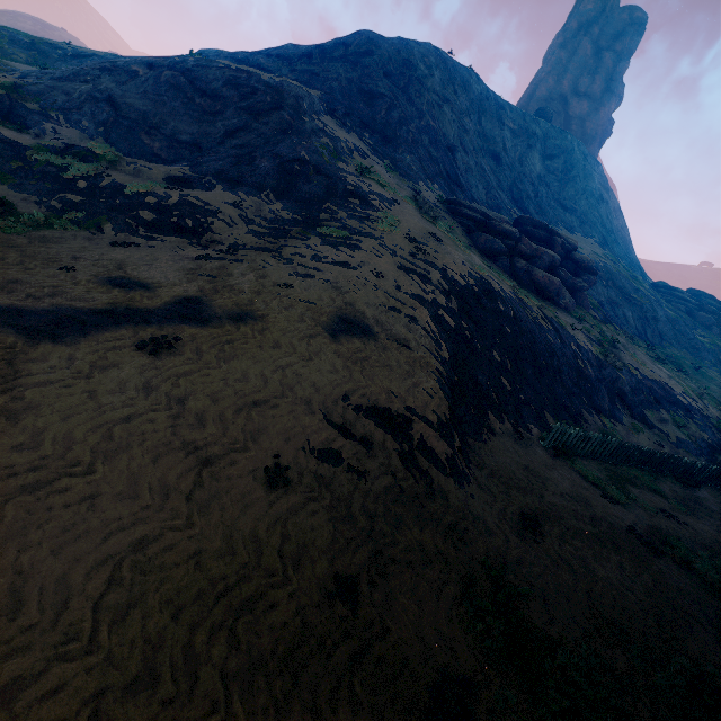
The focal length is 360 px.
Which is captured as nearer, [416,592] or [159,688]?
[159,688]

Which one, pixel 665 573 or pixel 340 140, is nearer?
pixel 665 573

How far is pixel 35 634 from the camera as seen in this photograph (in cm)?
317

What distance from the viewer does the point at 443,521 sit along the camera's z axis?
6.69 meters

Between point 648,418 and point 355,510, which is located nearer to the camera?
point 355,510

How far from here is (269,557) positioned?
4.68 m

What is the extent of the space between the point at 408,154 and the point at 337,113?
6.31m

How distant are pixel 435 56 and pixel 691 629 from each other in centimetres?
4746

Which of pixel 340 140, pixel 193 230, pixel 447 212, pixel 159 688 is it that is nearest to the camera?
pixel 159 688

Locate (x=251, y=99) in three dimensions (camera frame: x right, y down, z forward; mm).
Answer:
(-6601, -15836, 21891)

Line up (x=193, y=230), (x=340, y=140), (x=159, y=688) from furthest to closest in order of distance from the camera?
(x=340, y=140) > (x=193, y=230) > (x=159, y=688)

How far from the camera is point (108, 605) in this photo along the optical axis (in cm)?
355

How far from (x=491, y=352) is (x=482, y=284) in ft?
13.4

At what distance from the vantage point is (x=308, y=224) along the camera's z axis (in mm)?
15578

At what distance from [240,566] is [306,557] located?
903 millimetres

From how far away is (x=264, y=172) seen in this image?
18.2 meters

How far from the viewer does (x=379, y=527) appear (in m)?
5.89

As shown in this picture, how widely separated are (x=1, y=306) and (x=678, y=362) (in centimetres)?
4910

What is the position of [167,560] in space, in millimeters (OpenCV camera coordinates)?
(-2192, 2269, 4090)

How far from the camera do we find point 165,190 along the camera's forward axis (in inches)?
595

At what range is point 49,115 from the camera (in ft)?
62.7

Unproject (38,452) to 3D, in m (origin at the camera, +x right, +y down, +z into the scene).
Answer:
(-3.99, 1.14, 4.47)

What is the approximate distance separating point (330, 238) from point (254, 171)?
740cm
